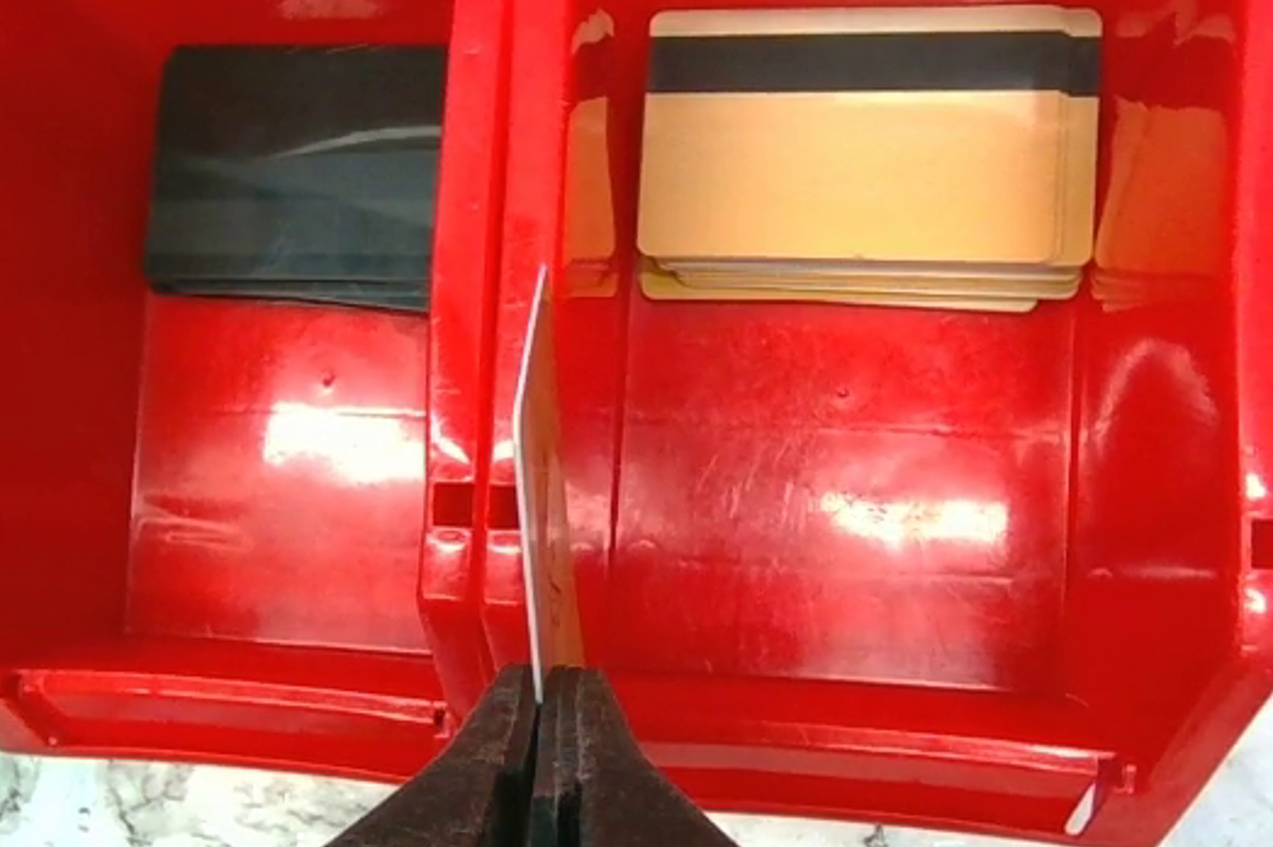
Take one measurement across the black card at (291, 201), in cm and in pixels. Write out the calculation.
Real size ≈ 5.9 cm
Edges: (284, 300), (304, 47)
Apparent size = √((304 - 284)² + (300 - 47)²) = 254 px
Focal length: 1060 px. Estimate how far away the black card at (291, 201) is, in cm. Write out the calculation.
Distance from the camera = focal length · real size / apparent size = 1060 · 5.9 / 254 = 24.6 cm
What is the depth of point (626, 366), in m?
0.24
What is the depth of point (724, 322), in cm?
23.7
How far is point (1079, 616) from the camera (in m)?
0.22
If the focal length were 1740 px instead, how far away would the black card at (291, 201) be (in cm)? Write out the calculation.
Distance from the camera = focal length · real size / apparent size = 1740 · 5.9 / 254 = 40.4 cm
